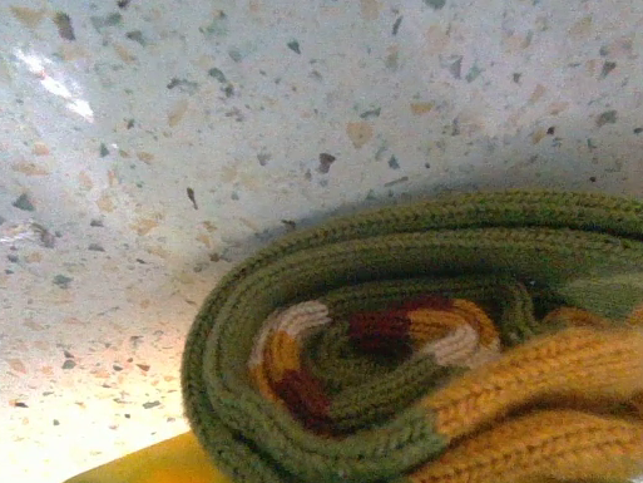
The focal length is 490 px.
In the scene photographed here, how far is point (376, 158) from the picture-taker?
7.4 cm

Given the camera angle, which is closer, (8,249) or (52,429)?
(8,249)

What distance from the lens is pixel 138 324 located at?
3.56 inches

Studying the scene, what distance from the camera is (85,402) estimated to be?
4.05 inches

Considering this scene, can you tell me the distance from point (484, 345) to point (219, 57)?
54 millimetres

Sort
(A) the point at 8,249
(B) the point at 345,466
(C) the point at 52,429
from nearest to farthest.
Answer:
(B) the point at 345,466
(A) the point at 8,249
(C) the point at 52,429

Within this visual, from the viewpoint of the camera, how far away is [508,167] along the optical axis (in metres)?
0.078

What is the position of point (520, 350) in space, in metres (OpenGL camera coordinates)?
(0.027, -0.015, -0.064)

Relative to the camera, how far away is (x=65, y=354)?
93 mm

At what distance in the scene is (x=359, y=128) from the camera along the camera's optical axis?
0.233 feet

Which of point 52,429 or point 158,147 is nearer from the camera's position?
point 158,147

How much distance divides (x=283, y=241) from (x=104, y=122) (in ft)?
0.101

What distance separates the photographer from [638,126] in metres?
0.076

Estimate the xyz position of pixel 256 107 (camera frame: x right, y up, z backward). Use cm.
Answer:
(-0.9, 1.8, -6.7)

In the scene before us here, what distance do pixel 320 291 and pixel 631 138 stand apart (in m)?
0.056

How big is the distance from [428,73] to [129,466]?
0.226 feet

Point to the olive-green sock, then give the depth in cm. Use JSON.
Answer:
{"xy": [440, 334], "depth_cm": 7.4}

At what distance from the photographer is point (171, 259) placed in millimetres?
82
